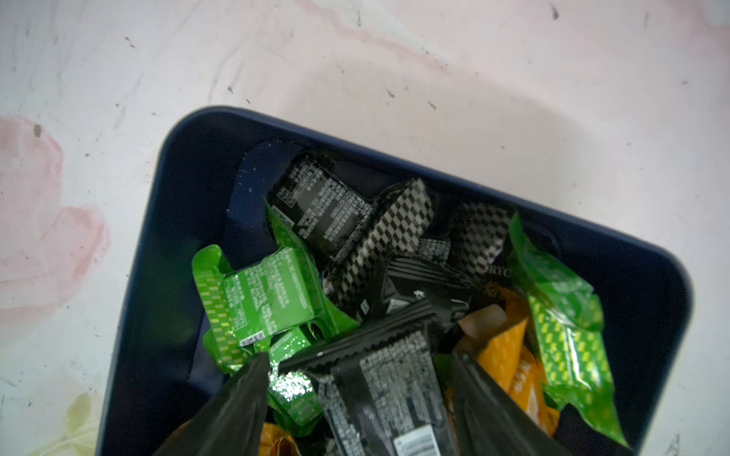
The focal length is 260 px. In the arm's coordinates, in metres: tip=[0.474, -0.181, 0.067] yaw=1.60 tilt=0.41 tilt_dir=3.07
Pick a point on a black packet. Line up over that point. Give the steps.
Black packet: at (379, 391)
Where the gripper would land: (360, 367)
Gap right in the image ≈ 0.006 m
Gap up in the image ≈ -0.003 m
Image right, in the arm's axes = (cos(yaw), sin(yaw)) = (cos(1.60), sin(1.60)) = (-0.029, 1.000)
Image up, in the arm's axes = (-sin(yaw), cos(yaw)) = (-1.000, -0.029)
Move = gap right · image right + gap up · image up = 0.006 · (-0.029, 1.000) + (-0.003) · (-1.000, -0.029) = (0.003, 0.006) m
New position = tip + move = (0.474, -0.181) + (0.003, 0.006) = (0.477, -0.175) m
Length of the move = √(0.003² + 0.006²) = 0.007 m
Lined up before moving (within 0.02 m)? 0.007 < 0.02, so yes
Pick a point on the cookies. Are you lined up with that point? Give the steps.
Cookies: at (351, 240)
Where the gripper would land: (360, 367)
Gap right in the image ≈ -0.003 m
Gap up in the image ≈ 0.041 m
Image right, in the arm's axes = (cos(yaw), sin(yaw)) = (cos(1.60), sin(1.60)) = (-0.029, 1.000)
Image up, in the arm's axes = (-sin(yaw), cos(yaw)) = (-1.000, -0.029)
Move = gap right · image right + gap up · image up = -0.003 · (-0.029, 1.000) + 0.041 · (-1.000, -0.029) = (-0.041, -0.004) m
New position = tip + move = (0.474, -0.181) + (-0.041, -0.004) = (0.433, -0.185) m
Length of the move = √((-0.041)² + (-0.004)²) = 0.041 m
Lined up (within 0.02 m)? 0.041 ≥ 0.02, so no
